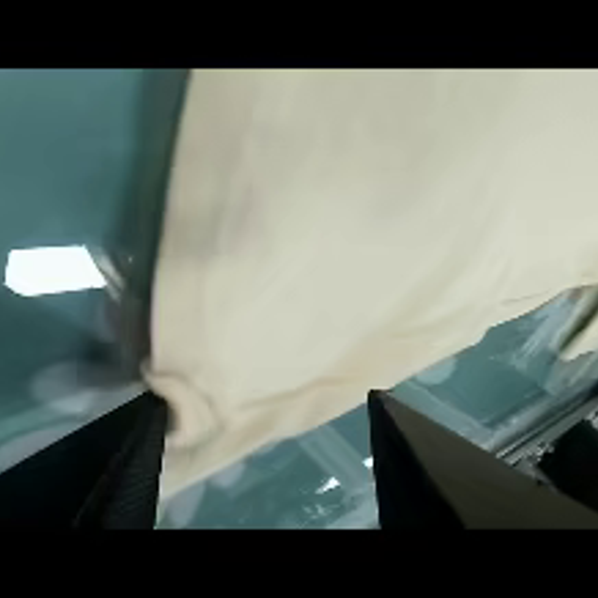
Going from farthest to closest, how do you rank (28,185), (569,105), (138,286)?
(569,105) > (138,286) > (28,185)

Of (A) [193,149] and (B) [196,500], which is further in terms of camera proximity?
(B) [196,500]

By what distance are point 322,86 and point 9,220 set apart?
0.08 metres

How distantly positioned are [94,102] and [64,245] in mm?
31

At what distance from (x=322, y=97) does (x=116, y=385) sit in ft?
0.29

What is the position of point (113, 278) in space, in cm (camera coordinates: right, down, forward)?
(-4.3, -0.5, 15.0)

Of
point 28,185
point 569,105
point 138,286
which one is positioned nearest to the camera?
point 28,185

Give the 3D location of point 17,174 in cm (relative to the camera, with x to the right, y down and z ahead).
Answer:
(-5.2, -2.3, 12.1)

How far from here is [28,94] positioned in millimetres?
114

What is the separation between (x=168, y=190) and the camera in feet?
0.48

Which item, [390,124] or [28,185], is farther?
[390,124]

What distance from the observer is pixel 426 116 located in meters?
0.20

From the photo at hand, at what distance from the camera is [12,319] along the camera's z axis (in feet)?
0.45

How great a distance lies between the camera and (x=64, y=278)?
141 millimetres

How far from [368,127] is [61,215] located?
8.8 cm

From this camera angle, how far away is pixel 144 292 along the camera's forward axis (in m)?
0.16

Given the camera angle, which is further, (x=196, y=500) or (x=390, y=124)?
(x=196, y=500)

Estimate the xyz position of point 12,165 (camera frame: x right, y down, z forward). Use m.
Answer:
(-0.052, -0.024, 0.119)

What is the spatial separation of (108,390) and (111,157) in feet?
0.22

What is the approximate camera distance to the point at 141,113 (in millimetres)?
131

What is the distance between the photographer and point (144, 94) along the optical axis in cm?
12.9

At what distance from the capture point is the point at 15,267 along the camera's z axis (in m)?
0.13
